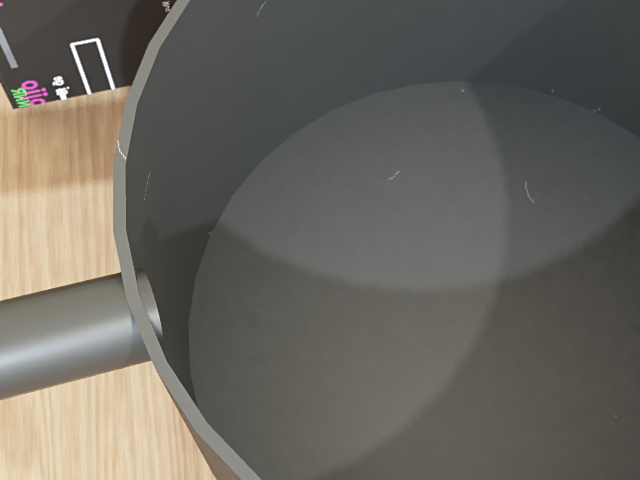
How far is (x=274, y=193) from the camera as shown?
38.6 centimetres

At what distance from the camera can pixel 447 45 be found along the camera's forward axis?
1.260 ft

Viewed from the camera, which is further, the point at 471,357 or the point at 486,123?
the point at 486,123

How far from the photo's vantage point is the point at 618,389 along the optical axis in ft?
1.17

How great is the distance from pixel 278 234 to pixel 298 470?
81 mm

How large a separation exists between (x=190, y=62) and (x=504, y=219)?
0.13 meters

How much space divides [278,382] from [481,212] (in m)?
0.09

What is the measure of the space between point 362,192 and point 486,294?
0.06 m

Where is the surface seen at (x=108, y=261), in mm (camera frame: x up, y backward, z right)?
(-7, -381, -72)

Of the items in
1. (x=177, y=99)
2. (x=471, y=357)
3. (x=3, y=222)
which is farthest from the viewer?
(x=3, y=222)

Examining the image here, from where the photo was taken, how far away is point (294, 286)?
0.37 m

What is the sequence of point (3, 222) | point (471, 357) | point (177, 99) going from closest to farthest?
point (177, 99) < point (471, 357) < point (3, 222)

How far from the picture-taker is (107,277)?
258 millimetres

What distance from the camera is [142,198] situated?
0.938 ft

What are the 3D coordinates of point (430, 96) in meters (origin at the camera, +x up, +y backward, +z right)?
(0.052, -0.402, 0.040)

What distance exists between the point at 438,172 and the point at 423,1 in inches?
2.42

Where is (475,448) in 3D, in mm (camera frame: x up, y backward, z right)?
(-65, -350, 49)

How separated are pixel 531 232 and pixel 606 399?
0.06 metres

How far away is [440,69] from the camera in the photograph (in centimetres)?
39.7

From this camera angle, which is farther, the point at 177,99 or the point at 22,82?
the point at 22,82

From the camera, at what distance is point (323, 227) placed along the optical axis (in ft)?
1.25

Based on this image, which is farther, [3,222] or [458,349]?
[3,222]

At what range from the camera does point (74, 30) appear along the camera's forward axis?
371mm
